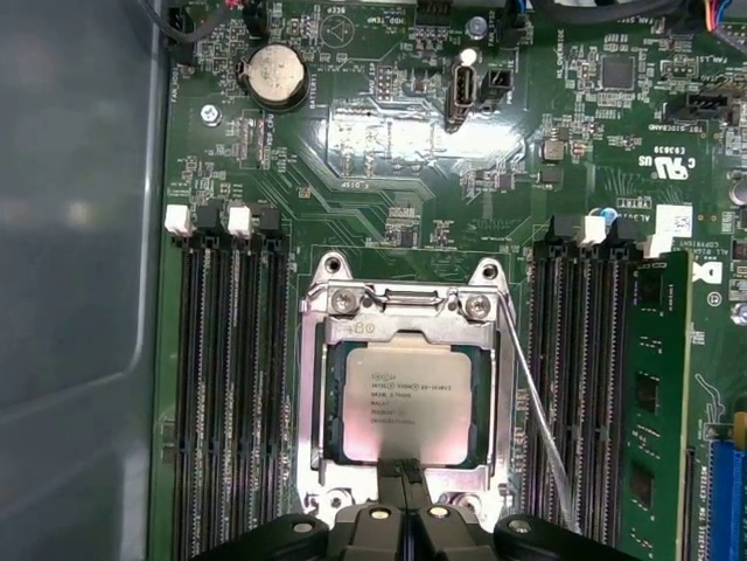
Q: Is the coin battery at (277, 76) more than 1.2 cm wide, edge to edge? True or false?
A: true
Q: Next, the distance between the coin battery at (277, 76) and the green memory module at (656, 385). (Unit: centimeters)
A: 16.1
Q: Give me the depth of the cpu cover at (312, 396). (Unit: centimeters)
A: 16.3
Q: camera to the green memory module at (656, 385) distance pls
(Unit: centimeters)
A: 14.3
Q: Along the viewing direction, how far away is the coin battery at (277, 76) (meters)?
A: 0.160
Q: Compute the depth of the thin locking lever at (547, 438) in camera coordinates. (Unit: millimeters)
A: 162
